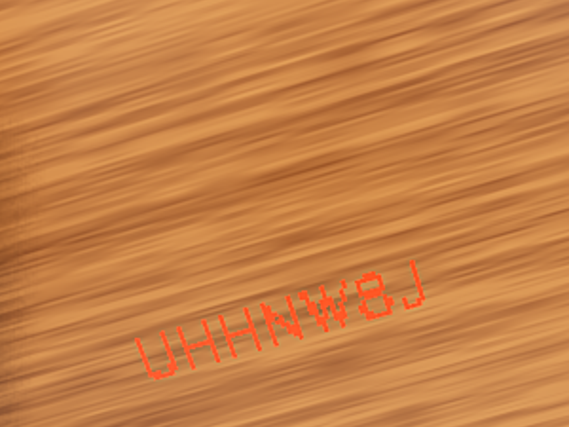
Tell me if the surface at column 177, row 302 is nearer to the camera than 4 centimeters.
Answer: No
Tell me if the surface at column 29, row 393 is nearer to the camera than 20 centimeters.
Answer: Yes
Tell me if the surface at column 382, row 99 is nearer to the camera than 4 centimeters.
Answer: No
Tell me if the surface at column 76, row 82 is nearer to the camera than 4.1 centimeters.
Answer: No
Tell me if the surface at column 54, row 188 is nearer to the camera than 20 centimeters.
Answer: Yes
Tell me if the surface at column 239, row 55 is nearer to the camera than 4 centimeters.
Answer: No
